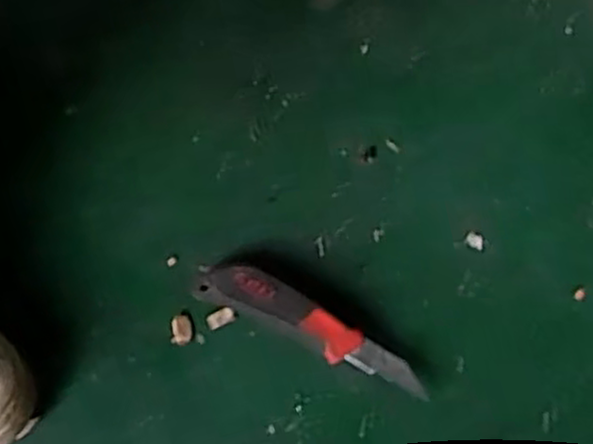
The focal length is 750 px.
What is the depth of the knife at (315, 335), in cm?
57.0
